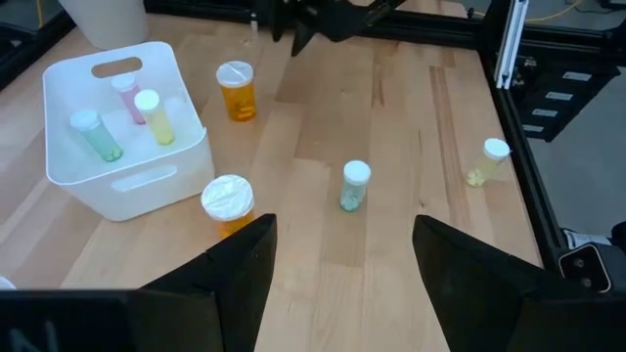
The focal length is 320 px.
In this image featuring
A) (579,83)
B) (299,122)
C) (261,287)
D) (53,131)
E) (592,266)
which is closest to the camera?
(261,287)

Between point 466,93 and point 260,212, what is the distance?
0.374 metres

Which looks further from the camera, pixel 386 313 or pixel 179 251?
pixel 179 251

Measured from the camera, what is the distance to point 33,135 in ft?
1.313

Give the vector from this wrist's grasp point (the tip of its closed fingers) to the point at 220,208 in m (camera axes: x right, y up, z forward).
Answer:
(-0.093, -0.007, 0.166)

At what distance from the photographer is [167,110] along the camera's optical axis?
432 mm

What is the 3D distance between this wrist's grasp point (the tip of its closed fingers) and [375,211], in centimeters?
25.7

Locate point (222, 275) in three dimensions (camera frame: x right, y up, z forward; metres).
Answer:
(-0.020, -0.020, 0.066)

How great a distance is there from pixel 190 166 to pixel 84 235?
13.4 centimetres

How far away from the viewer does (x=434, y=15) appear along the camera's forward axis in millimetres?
602

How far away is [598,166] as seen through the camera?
148.8 centimetres

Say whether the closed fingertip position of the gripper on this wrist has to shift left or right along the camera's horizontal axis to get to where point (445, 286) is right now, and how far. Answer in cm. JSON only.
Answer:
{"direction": "right", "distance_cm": 2.4}

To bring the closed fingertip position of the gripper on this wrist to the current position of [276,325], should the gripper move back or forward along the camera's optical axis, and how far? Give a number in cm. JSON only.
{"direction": "forward", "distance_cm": 17.4}

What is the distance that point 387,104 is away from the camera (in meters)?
0.472

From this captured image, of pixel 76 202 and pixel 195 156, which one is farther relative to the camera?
pixel 76 202

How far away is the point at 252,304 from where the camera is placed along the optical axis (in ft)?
0.272

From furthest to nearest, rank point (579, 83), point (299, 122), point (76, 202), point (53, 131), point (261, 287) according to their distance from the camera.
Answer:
1. point (579, 83)
2. point (299, 122)
3. point (76, 202)
4. point (53, 131)
5. point (261, 287)

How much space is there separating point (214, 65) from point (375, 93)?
0.852ft

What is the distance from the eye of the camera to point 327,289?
0.304 m

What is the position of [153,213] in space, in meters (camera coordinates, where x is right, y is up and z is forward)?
(-0.178, -0.038, 0.344)

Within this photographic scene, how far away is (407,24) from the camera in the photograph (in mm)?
583

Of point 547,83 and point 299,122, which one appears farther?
point 547,83

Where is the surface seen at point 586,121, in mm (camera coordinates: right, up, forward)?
(1444, 307, 1672)

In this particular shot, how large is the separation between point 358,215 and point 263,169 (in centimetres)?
12.7

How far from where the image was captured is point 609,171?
1.474 metres

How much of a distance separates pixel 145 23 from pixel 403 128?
464mm

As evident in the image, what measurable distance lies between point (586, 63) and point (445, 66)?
10.44 inches
